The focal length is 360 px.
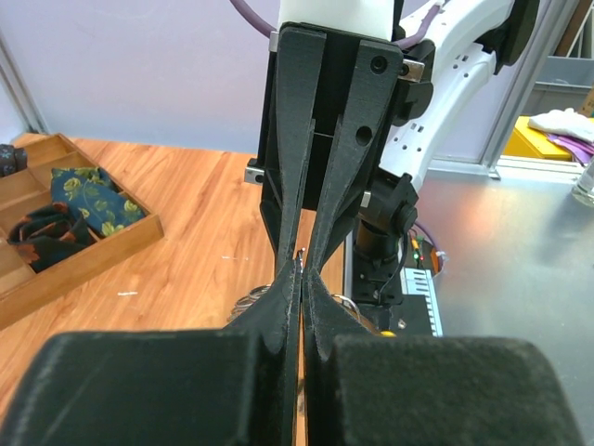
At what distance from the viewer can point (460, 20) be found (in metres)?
0.349

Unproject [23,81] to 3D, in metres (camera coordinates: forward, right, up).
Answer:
(0.766, -0.597, 0.310)

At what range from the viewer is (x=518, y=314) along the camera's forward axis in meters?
0.500

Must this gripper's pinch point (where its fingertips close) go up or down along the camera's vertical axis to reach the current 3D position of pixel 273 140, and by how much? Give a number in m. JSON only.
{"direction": "up", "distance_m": 0.065}

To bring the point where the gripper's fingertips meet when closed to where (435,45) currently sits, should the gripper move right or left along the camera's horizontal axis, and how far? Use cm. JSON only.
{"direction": "right", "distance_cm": 12.1}

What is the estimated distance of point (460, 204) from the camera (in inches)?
26.55

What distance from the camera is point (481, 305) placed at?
509 millimetres

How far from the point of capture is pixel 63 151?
27.44 inches

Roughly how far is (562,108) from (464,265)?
1.711m

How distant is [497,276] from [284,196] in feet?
1.627

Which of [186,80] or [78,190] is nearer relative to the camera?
[78,190]

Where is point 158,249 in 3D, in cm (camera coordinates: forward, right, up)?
(55.7, -22.3, -3.6)

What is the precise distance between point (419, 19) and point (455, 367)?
38.6 centimetres

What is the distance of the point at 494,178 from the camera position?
743 mm

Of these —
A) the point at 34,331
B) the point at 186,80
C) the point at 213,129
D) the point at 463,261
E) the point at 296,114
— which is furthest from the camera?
the point at 213,129

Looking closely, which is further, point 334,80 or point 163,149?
point 163,149

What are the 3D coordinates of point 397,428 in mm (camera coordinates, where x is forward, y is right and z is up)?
(29, 8, -17)

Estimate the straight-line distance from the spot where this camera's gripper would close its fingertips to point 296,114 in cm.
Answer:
7.4

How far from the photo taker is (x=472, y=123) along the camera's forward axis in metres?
0.722

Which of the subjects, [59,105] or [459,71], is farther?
[59,105]

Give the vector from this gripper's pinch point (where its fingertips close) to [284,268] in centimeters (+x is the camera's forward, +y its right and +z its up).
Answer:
(-1.5, -0.6, 0.3)

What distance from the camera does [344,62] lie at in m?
0.171

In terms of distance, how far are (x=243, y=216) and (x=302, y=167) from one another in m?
0.466

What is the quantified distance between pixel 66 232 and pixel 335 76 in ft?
1.636

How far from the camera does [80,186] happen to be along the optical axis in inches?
21.52

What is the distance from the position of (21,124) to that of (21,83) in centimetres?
9.2

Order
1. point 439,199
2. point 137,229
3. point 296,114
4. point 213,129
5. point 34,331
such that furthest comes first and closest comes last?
point 213,129
point 439,199
point 137,229
point 34,331
point 296,114
